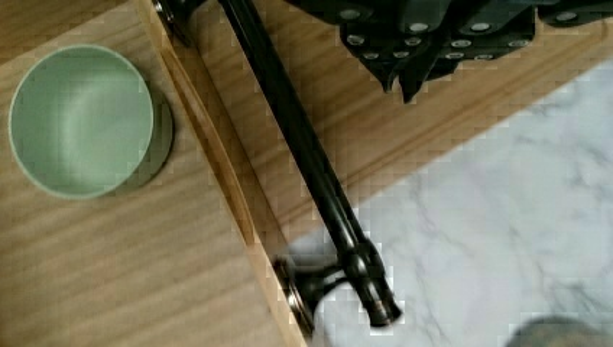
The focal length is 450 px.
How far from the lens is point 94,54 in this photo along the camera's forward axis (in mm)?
333

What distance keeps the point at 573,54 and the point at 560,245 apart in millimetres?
163

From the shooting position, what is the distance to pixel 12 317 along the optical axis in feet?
1.20

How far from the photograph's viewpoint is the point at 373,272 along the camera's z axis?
29.6 centimetres

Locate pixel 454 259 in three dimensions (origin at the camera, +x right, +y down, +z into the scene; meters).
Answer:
(0.121, 0.078, 0.382)

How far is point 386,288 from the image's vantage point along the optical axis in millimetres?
298

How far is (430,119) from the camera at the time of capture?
1.248ft

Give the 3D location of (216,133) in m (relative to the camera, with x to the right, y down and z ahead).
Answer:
(-0.065, -0.024, 0.300)

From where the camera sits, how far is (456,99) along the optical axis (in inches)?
14.98

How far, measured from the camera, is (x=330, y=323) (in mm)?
380

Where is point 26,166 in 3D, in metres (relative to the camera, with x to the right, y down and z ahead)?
(-0.210, -0.001, 0.328)

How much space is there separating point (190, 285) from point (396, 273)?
17.3 centimetres

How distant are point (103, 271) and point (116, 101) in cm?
14.0

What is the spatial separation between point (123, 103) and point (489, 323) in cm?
35.6

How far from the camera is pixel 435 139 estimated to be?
1.243 ft

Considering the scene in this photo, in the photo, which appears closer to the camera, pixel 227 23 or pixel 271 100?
pixel 271 100

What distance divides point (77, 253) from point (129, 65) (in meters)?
0.16

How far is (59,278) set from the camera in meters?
0.37

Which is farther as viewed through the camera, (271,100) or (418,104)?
(418,104)

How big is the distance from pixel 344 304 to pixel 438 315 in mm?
80
